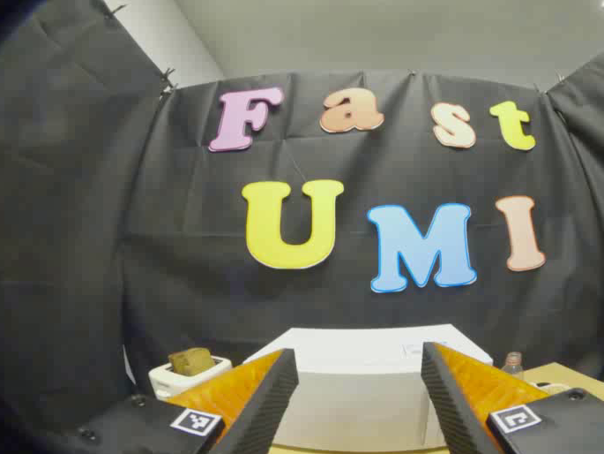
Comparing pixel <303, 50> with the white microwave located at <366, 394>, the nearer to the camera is the white microwave located at <366, 394>.
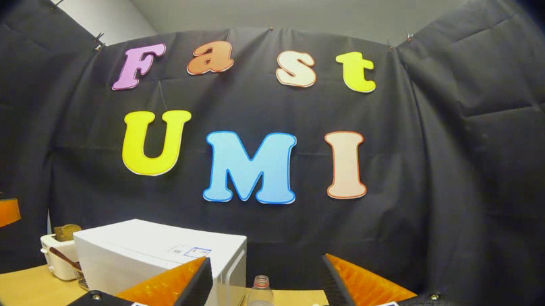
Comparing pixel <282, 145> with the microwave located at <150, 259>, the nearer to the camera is the microwave located at <150, 259>.
